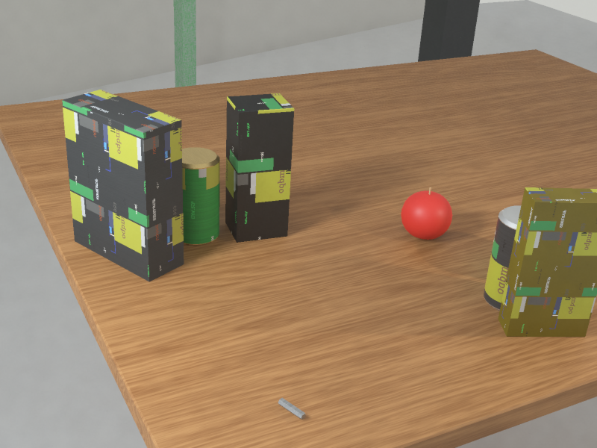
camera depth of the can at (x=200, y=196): 106.8 cm
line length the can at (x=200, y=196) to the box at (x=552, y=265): 45.4 cm
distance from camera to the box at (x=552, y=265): 91.1 cm
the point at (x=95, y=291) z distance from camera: 99.4 cm
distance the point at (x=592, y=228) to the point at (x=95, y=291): 59.2 cm
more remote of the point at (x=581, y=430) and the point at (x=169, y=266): The point at (x=581, y=430)
